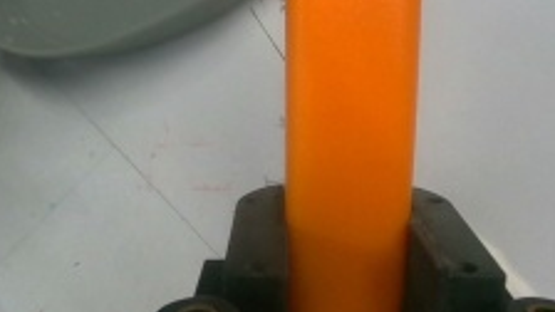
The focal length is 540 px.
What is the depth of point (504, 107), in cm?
22.6
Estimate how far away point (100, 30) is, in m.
0.295
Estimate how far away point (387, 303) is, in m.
0.092
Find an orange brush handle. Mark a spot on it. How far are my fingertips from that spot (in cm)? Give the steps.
Where the fingertips would meet: pixel (334, 231), depth ≈ 11.2 cm
Orange brush handle: pixel (353, 30), depth ≈ 8.4 cm
Forward = object depth - fingertip depth = 8.4 - 11.2 = -2.8 cm
Right of the fingertips ≈ 0.1 cm
Down from the fingertips ≈ -3.3 cm
Total distance = sqrt(forward^2 + right^2 + down^2) = sqrt((-2.8)^2 + 0.1^2 + (-3.3)^2) = 4.3 cm
